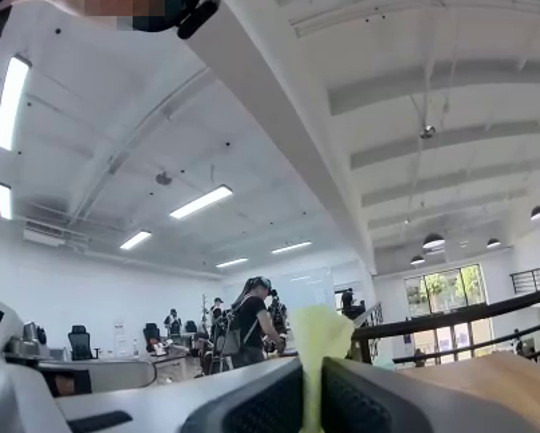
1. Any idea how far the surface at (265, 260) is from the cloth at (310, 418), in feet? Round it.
Approx. 21 ft
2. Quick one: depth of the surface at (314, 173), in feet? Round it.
Approx. 5 ft
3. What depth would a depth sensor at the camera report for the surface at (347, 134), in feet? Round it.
Approx. 10 ft
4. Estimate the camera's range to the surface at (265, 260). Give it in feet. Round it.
Approx. 21 ft
